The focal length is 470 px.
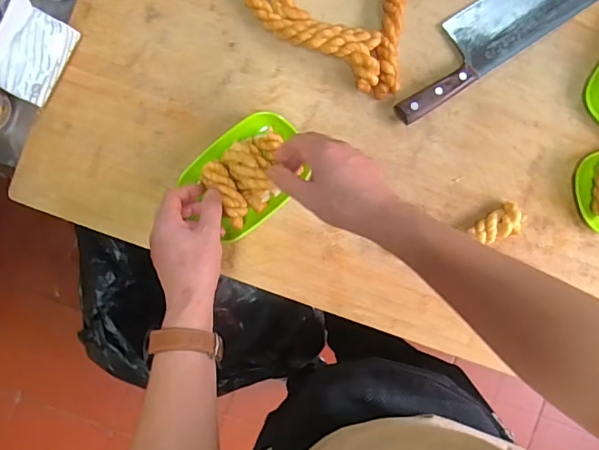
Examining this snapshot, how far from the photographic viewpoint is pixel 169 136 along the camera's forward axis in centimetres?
62.6

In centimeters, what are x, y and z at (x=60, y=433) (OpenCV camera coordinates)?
(-68.6, 59.8, 135.6)

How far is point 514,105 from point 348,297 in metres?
0.345

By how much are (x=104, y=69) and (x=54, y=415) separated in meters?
1.143

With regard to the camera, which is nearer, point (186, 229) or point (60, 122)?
point (186, 229)

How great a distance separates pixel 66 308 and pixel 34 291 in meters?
0.105

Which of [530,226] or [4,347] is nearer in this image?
[530,226]

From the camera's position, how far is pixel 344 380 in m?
0.520

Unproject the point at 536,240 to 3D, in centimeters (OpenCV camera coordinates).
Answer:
(32.1, 2.1, 63.9)

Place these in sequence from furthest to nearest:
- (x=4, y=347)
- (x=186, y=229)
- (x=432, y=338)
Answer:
(x=4, y=347)
(x=432, y=338)
(x=186, y=229)

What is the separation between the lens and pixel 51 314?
1.387 m

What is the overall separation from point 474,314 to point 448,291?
2.9 cm

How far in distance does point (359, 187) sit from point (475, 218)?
26.1 centimetres

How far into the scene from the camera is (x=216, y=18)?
0.637 meters

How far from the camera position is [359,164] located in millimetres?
461

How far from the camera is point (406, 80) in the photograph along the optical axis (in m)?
0.641

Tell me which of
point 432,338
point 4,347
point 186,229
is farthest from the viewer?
point 4,347

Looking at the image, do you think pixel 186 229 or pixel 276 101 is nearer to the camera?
pixel 186 229

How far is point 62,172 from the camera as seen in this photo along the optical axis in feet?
2.060

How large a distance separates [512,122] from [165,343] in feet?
1.719

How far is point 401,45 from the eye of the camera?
64.6 centimetres

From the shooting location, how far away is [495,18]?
64.1 cm

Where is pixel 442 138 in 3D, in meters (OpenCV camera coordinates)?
(0.193, -0.117, 0.636)
